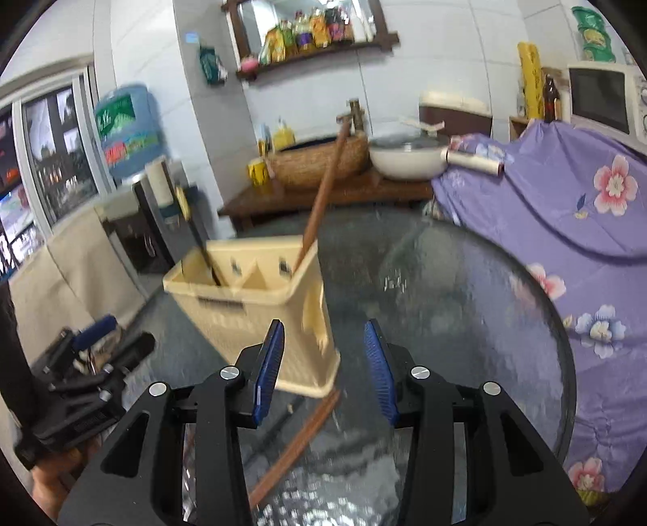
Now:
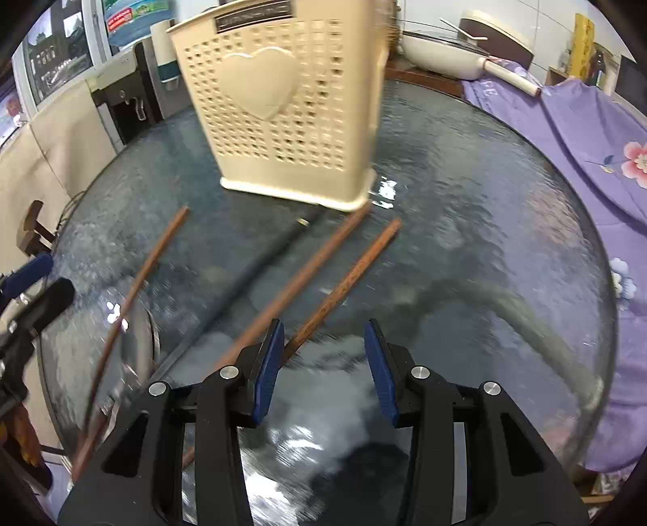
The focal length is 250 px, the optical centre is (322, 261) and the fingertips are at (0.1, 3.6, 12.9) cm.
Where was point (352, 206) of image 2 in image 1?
[325, 390]
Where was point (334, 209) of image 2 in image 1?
[311, 397]
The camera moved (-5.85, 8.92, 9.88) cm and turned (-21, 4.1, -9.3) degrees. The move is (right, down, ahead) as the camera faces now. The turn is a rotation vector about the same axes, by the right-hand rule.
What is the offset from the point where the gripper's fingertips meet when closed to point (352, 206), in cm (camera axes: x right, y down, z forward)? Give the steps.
Match in image 1: (325, 390)
Lens distortion: too large to triangulate
Depth: about 18.4 cm
Right of the camera = (x - centre x) * depth / focal length = (352 - 322) * 18.4 / 250 = 2.2 cm
Down from the camera = (y - centre y) * depth / focal length = (206 - 261) * 18.4 / 250 = -4.0 cm
Offset = (right, down, depth) - fingertips = (2.2, -4.0, 18.4) - (0.1, 3.6, 12.9) = (2.1, -7.6, 5.5) cm
Between the fingers? no
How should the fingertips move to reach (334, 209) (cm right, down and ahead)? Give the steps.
Match in image 1: (311, 397)
Lens distortion: too large to triangulate
Depth: about 19.0 cm
Right of the camera = (x - centre x) * depth / focal length = (334 - 322) * 19.0 / 250 = 0.9 cm
Down from the camera = (y - centre y) * depth / focal length = (209 - 261) * 19.0 / 250 = -4.0 cm
Offset = (right, down, depth) - fingertips = (0.9, -4.0, 19.0) - (0.1, 3.6, 12.9) = (0.8, -7.6, 6.1) cm
Between the fingers? no
